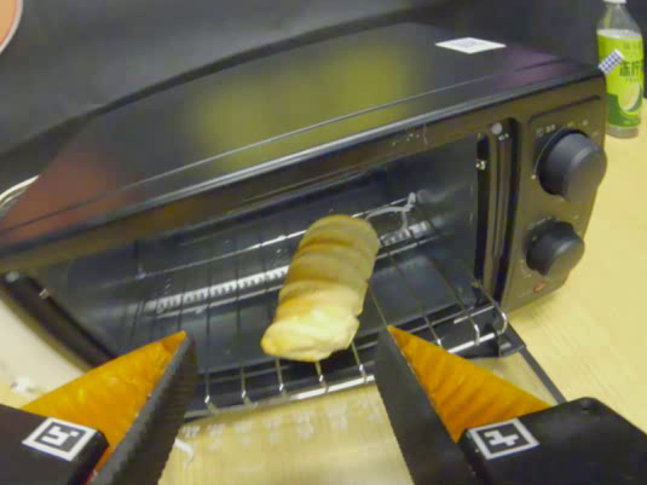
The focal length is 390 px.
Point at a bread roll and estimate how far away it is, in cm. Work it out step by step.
Location: (324, 287)
Edge pixels: (285, 276), (363, 304)
Apparent size = √((363 − 285)² + (304 − 276)²) = 83 px
Real size ≈ 4.1 cm
Distance from the camera = focal length × real size / apparent size = 390 × 4.1 / 83 = 19.3 cm
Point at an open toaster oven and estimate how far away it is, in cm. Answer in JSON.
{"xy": [281, 157], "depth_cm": 13.1}
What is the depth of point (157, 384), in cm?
9.8
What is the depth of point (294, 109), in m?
0.176
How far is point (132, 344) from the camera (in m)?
0.230
